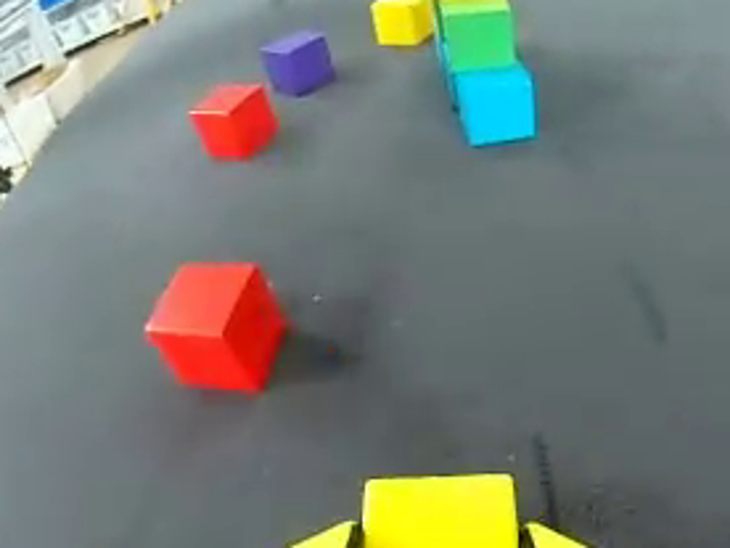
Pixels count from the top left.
| the point at [51, 319] z-depth | 23.7 centimetres. |
| depth at the point at [318, 514] | 14.1 centimetres. |
| the point at [257, 117]/the point at [673, 504] farther from lens | The point at [257, 117]. |
| camera-nearest of the point at [144, 345] and the point at [723, 11] | The point at [144, 345]. |
| estimated depth of the point at [202, 316] | 16.4 centimetres. |
| true distance the point at [723, 11] to the point at [202, 316] | 42.1 centimetres. |
| spatial distance the point at [144, 345] to the point at [318, 514] | 10.5 centimetres. |
